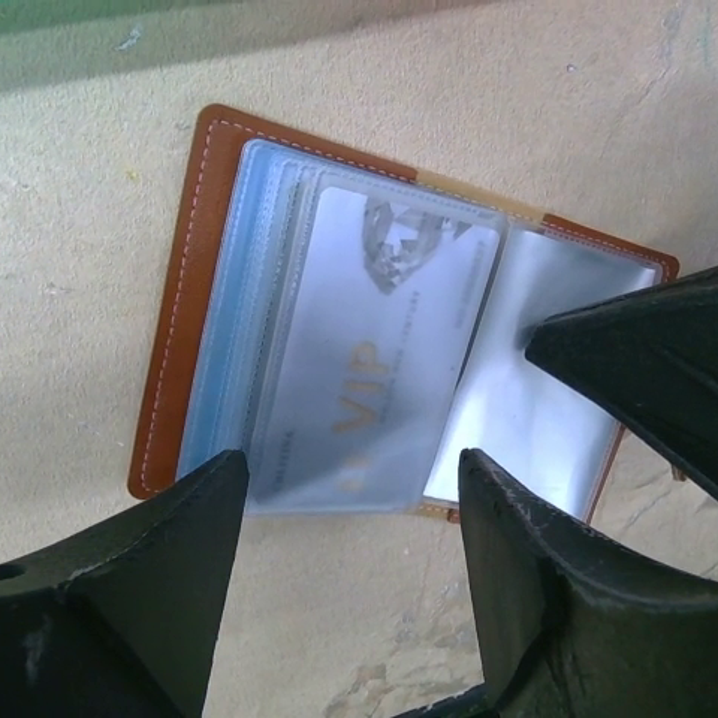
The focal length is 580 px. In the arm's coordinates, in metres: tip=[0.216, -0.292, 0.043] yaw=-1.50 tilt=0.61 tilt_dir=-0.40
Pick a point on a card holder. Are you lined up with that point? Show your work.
Card holder: pixel (313, 355)
Going straight down, the gripper lands at: (335, 437)
Offset right in the picture ≈ -0.006 m
Offset up in the picture ≈ 0.026 m
Picture right, in the arm's axes = (cos(yaw), sin(yaw)) = (cos(-1.50), sin(-1.50)) = (0.071, -0.997)
Picture up, in the arm's axes = (-sin(yaw), cos(yaw)) = (0.997, 0.071)
Move = offset right * picture right + offset up * picture up = -0.006 * (0.071, -0.997) + 0.026 * (0.997, 0.071) = (0.025, 0.008) m
Target = tip + move = (0.216, -0.292) + (0.025, 0.008) = (0.241, -0.284) m
Distance to move = sqrt(0.025^2 + 0.008^2) = 0.026 m
Lined up (within 0.02 m)? 0.026 >= 0.02, so no
